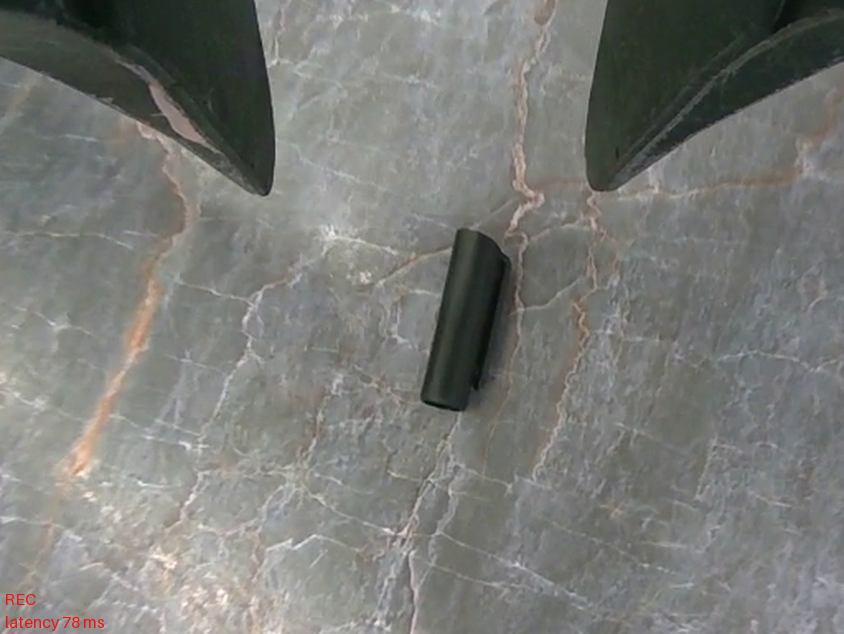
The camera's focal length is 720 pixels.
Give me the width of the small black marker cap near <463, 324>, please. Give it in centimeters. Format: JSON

{"result_cm": 1.3}

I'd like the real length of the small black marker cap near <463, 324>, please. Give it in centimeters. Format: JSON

{"result_cm": 4.1}

